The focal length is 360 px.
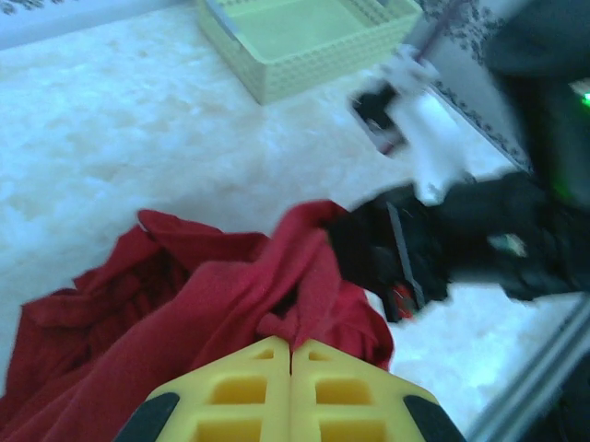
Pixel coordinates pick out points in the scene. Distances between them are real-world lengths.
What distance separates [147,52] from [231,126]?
0.180 meters

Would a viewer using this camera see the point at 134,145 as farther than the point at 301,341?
Yes

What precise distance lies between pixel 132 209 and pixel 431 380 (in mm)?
372

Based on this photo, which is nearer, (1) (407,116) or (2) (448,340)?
(1) (407,116)

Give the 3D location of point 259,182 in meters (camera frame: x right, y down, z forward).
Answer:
(-0.036, -0.051, 0.451)

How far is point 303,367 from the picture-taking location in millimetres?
74

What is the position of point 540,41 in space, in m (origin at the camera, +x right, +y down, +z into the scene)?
(0.074, -0.054, 0.105)

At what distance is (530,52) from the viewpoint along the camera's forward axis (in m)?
0.105

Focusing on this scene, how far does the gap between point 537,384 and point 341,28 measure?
58.9cm

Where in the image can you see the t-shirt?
(175, 313)

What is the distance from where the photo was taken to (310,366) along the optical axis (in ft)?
0.244

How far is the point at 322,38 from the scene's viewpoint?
1.959 feet

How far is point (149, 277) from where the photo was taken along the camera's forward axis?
35.1cm

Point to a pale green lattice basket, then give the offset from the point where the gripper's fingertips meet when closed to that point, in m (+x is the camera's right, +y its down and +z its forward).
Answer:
[313,74], offset (0.035, -0.249, 0.423)

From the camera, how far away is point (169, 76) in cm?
50.8

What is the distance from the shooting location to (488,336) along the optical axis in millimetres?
406

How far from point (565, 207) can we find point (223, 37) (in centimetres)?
48.1

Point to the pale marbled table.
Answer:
(138, 138)

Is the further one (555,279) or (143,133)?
(143,133)

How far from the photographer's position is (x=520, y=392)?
38.2 cm
